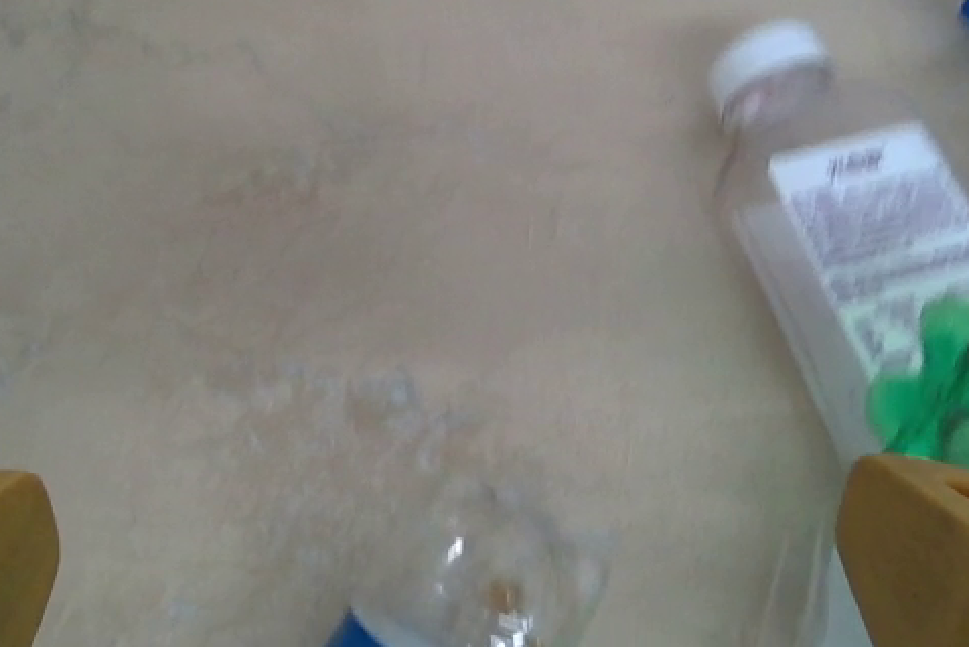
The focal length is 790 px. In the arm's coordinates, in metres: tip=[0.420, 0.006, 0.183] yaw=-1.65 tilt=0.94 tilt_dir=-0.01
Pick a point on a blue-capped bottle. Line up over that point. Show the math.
Blue-capped bottle: at (483, 603)
Where the gripper would land: (485, 572)
Offset right in the picture ≈ -0.001 m
Offset up in the picture ≈ -0.008 m
Picture right, in the arm's axes = (cos(yaw), sin(yaw)) = (cos(-1.65), sin(-1.65)) = (-0.079, -0.997)
Picture up, in the arm's axes = (-sin(yaw), cos(yaw)) = (0.997, -0.079)
Move = offset right × picture right + offset up × picture up = -0.001 × (-0.079, -0.997) + (-0.008) × (0.997, -0.079) = (-0.008, 0.002) m
New position = tip + move = (0.420, 0.006) + (-0.008, 0.002) = (0.412, 0.008) m
Length of the move = √((-0.008)² + 0.002²) = 0.008 m
Lined up before moving (within 0.02 m)? 0.008 < 0.02, so yes
